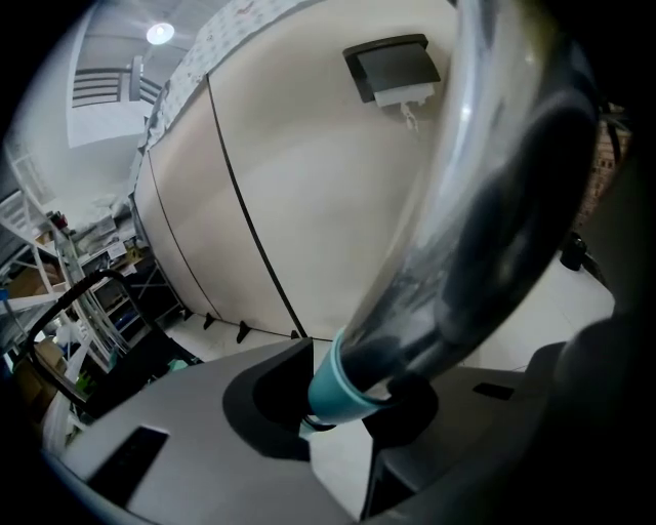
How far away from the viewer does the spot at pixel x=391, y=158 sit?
0.315m

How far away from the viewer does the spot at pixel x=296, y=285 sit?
0.619m

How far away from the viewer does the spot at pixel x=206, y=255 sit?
0.764m

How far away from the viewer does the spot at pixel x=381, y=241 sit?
0.422m

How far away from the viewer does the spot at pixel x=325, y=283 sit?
0.564m

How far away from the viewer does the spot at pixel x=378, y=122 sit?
0.282m

